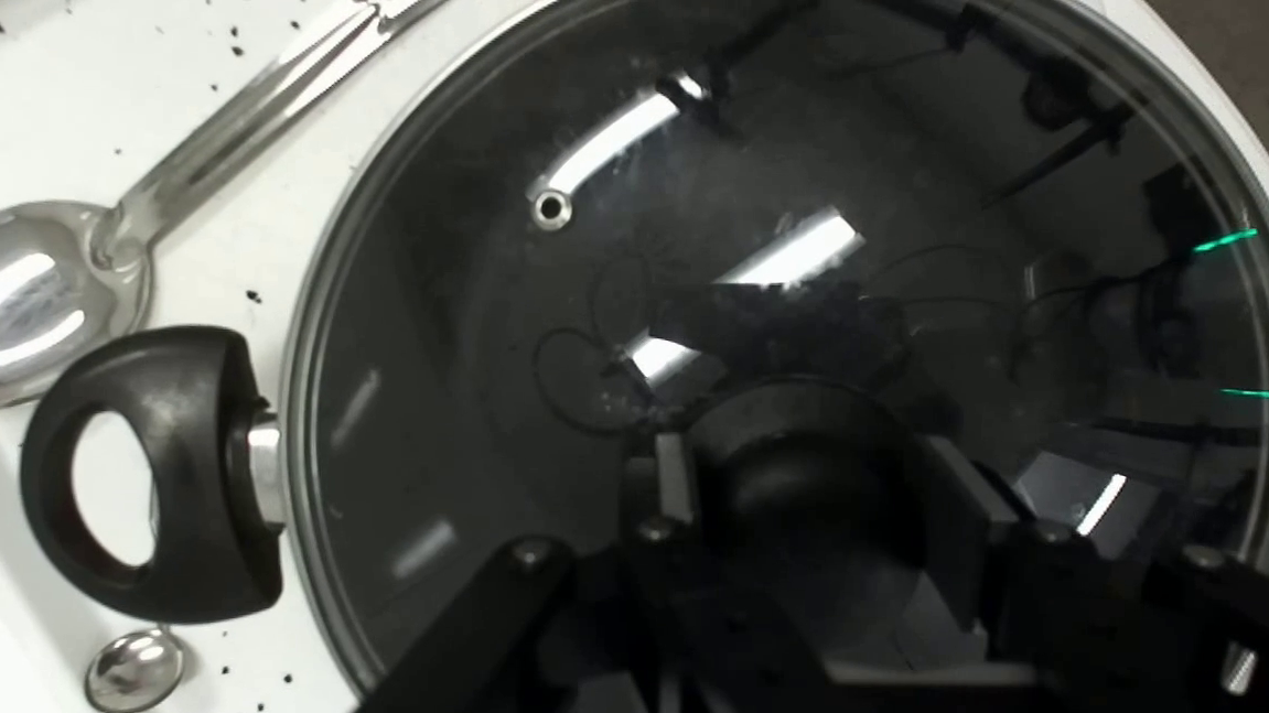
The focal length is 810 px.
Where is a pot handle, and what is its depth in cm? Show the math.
Position in the image: (170, 376)
Edge pixels: (132, 335), (159, 622)
Span in pixels = √((159 − 132)² + (622 − 335)²) = 288 px
Real span ≈ 7.8 cm
Distance = focal length × real span ÷ span in pixels = 810 × 7.8 ÷ 288 = 21.9 cm
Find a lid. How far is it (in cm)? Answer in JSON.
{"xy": [929, 163], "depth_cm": 21.0}
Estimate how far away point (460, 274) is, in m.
0.219
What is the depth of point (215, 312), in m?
0.321
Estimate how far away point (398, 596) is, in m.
0.221
